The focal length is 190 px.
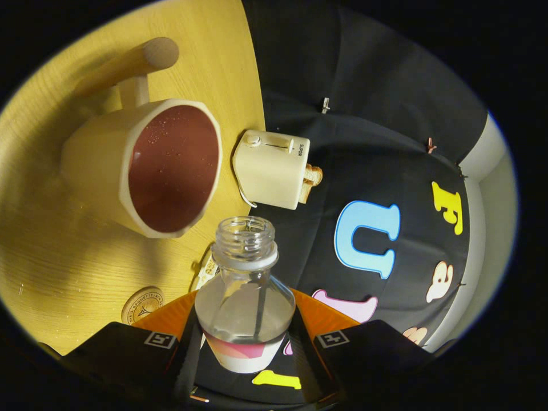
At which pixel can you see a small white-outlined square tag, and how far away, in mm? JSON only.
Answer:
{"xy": [160, 339], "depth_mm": 52}

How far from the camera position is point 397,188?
731mm

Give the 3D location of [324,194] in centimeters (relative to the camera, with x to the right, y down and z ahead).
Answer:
(19.9, -5.1, 71.6)

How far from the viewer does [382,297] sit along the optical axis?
526 mm

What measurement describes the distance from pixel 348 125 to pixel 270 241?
1038mm

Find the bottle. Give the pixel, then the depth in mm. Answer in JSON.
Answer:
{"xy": [245, 300], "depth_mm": 90}

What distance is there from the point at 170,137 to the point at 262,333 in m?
0.154

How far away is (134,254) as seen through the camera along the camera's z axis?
0.164 m

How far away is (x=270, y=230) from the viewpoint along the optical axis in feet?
0.309

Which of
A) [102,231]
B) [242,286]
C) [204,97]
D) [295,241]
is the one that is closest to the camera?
[242,286]

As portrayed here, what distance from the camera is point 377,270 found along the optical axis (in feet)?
1.875

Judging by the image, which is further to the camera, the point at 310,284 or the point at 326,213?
the point at 326,213

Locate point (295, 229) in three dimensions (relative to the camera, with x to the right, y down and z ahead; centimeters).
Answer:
(7.6, 9.4, 65.1)

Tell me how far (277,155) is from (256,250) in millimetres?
319

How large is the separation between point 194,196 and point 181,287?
0.268 metres

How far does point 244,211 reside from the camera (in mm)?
629

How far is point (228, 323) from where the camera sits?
83mm

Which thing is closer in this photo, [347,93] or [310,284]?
[310,284]

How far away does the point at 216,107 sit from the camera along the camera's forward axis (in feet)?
0.976
